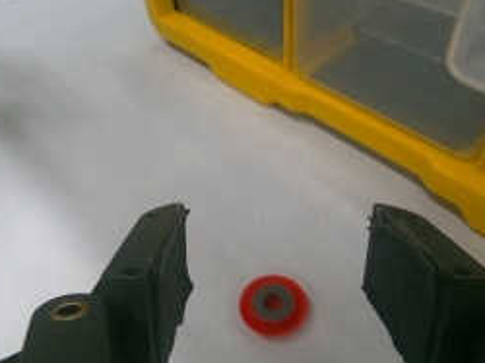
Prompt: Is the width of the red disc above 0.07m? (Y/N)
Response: N

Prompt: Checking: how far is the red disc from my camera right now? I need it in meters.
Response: 0.182m

